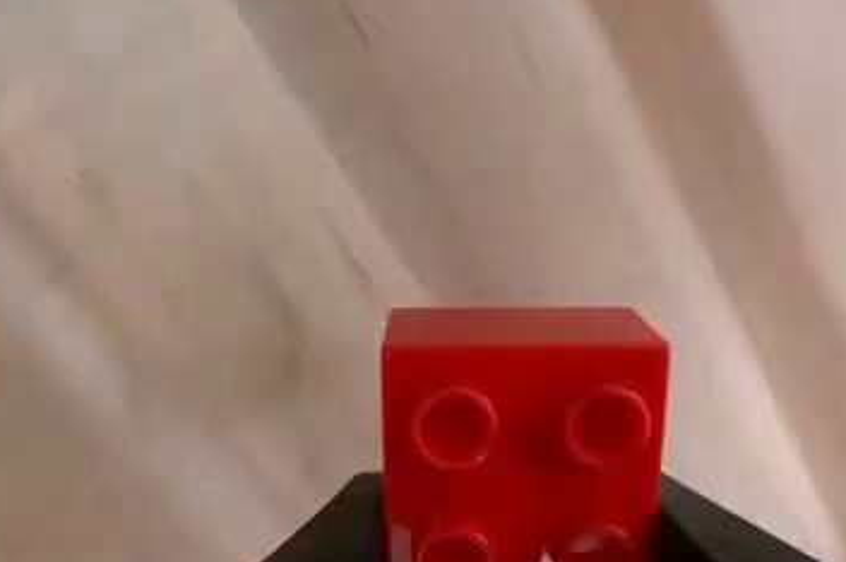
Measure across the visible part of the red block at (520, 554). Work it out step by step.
Real size ≈ 2.9 cm
Edges: (390, 554), (647, 554)
Apparent size = 647 − 390 = 257 px
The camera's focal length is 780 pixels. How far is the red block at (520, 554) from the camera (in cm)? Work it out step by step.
Distance from the camera = focal length × real size ÷ apparent size = 780 × 2.9 ÷ 257 = 8.8 cm
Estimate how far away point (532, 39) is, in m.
0.118
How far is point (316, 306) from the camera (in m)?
0.128
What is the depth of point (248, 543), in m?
0.142
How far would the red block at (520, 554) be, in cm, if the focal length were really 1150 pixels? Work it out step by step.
Distance from the camera = focal length × real size ÷ apparent size = 1150 × 2.9 ÷ 257 = 13.0 cm
